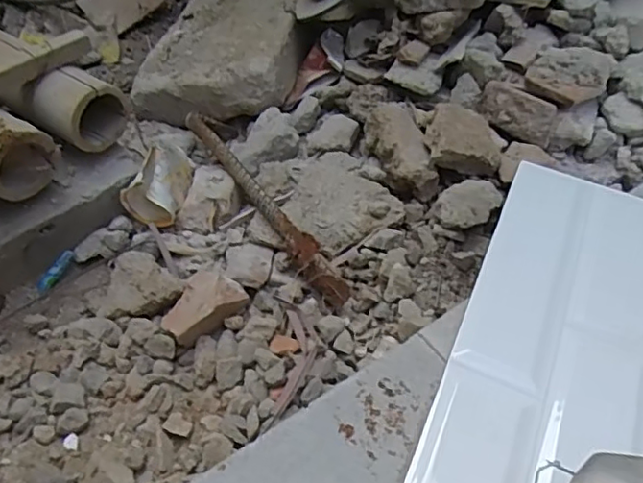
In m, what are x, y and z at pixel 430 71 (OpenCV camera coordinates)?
(0.129, -0.201, 0.697)

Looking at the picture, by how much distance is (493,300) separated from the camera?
502 mm

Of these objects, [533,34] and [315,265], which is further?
[533,34]

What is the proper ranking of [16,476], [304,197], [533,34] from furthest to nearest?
1. [533,34]
2. [304,197]
3. [16,476]

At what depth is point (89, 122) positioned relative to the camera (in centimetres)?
61.6

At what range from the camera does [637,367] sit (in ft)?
1.548

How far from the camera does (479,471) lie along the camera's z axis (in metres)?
0.410

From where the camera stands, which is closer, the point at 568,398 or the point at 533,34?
the point at 568,398

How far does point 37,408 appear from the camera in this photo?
51.5 cm

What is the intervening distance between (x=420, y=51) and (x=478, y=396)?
1.461 ft

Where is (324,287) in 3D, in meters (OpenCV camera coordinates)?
(0.003, 0.043, 0.558)

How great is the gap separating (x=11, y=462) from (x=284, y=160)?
0.404 meters

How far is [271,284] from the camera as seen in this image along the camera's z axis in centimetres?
60.0

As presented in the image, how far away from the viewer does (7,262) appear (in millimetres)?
585

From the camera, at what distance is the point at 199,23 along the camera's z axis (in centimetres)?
79.5

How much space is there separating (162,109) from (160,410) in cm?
39.2

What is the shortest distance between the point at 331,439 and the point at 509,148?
1.295 feet

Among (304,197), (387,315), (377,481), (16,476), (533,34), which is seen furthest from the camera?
(533,34)

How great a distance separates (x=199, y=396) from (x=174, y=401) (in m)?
0.022

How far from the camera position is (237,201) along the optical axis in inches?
25.25

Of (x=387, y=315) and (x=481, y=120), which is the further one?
(x=481, y=120)

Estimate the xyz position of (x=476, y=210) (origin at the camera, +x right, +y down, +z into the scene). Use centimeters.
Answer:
(15.5, -3.1, 59.5)

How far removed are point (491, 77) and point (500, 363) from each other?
0.357 meters
